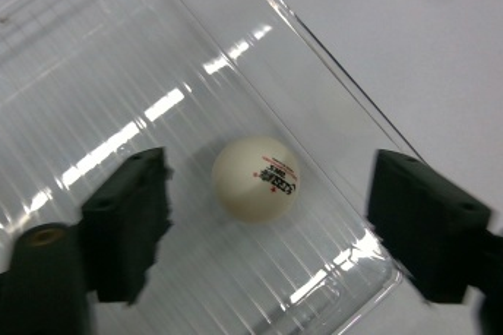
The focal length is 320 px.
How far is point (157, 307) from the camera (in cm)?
16.3
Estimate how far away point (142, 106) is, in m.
0.17
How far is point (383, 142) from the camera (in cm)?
17.6
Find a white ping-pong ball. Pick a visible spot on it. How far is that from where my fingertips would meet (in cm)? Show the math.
Where the fingertips would meet: pixel (266, 180), depth ~ 11.4 cm
White ping-pong ball: pixel (256, 179), depth ~ 12.6 cm
Ahead = object depth - fingertip depth = 12.6 - 11.4 = 1.2 cm
Right of the fingertips ~ -0.3 cm
Down from the fingertips ~ 0.0 cm
Distance = sqrt(ahead**2 + right**2 + down**2) = sqrt(1.2**2 + (-0.3)**2 + 0.0**2) = 1.2 cm
